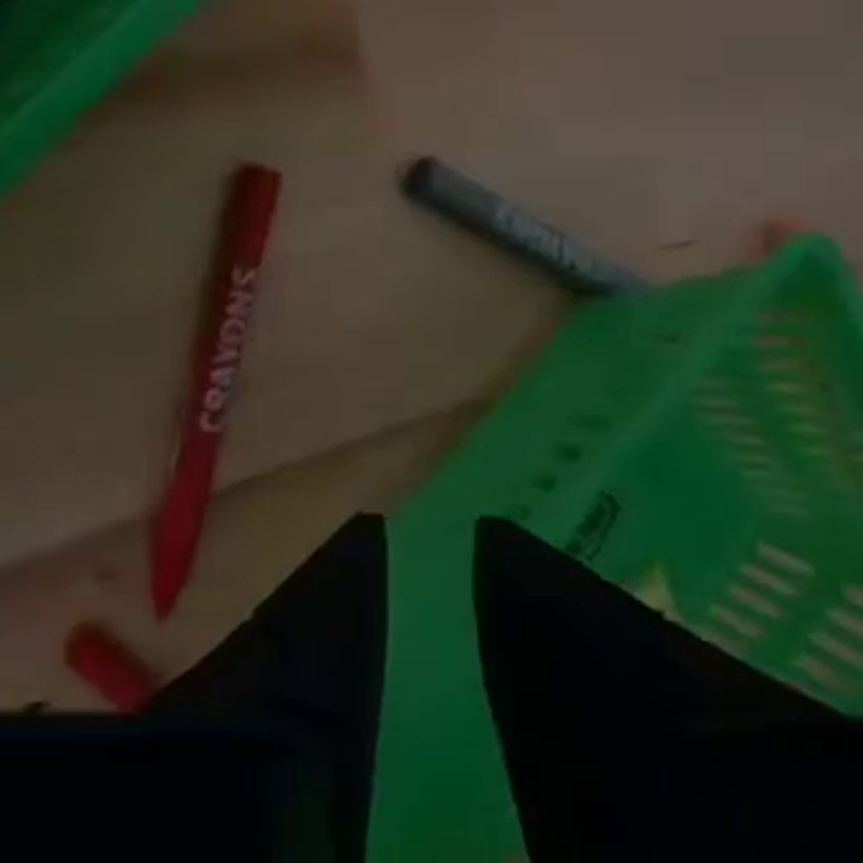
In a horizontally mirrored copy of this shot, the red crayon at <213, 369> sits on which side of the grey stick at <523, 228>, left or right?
right
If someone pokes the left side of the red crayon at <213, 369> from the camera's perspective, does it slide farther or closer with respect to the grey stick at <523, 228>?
closer
